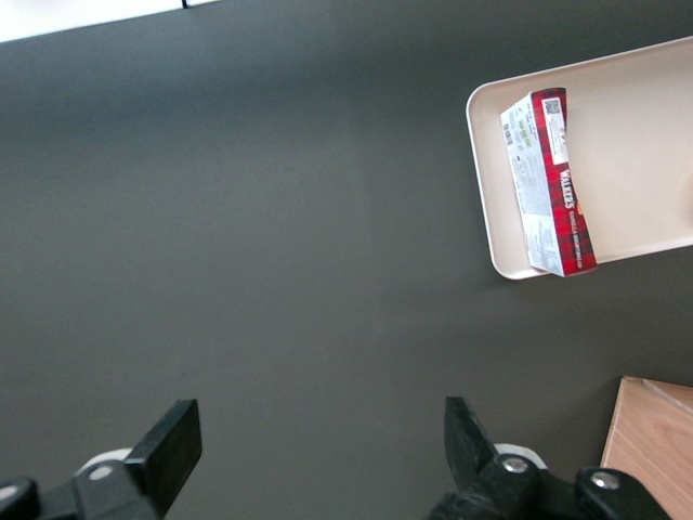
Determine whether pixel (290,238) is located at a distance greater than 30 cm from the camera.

Yep

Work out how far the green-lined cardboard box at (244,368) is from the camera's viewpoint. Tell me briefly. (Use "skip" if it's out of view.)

skip

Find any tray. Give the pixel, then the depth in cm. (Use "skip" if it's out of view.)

(635,131), 55.5 cm

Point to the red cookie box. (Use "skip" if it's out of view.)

(549,181)

